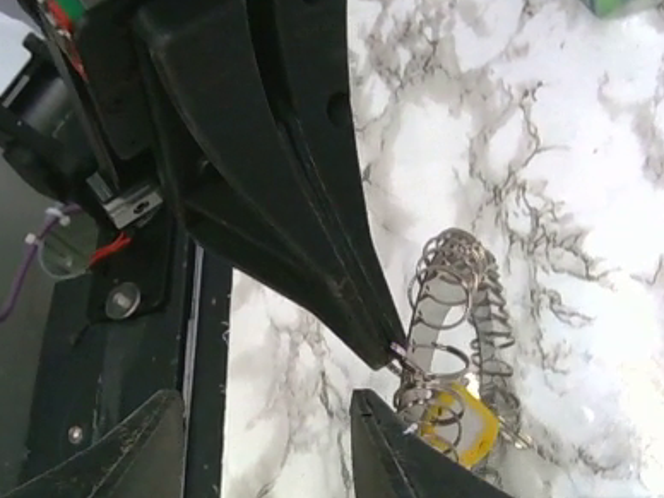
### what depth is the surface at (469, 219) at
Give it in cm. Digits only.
41.6

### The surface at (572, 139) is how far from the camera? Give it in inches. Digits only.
16.5

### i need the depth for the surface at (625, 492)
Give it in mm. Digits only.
306

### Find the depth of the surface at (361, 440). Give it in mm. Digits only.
121

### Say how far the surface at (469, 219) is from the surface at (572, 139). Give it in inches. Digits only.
3.0

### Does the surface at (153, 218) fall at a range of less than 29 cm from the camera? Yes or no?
No.

